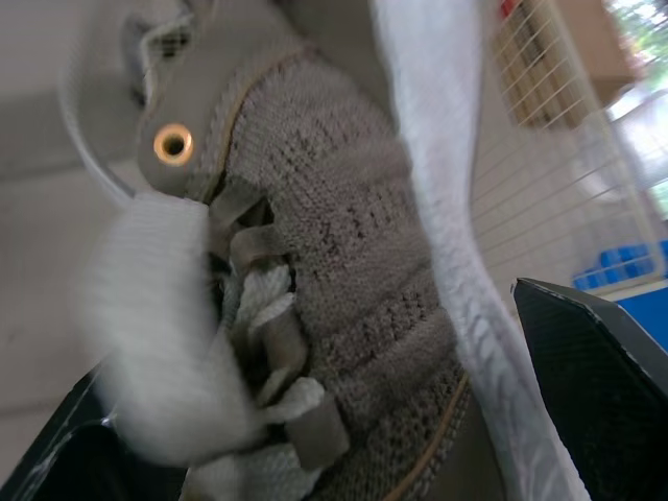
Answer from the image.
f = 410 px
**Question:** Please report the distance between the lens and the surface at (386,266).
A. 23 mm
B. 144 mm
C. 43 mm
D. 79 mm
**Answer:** D. 79 mm

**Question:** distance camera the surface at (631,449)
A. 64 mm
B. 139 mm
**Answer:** A. 64 mm

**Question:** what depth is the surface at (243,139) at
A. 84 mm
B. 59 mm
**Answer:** A. 84 mm

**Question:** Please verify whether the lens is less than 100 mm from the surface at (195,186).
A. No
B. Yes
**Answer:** B. Yes

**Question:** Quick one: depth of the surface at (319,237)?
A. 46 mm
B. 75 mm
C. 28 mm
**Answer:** B. 75 mm

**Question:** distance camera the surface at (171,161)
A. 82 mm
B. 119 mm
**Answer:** A. 82 mm

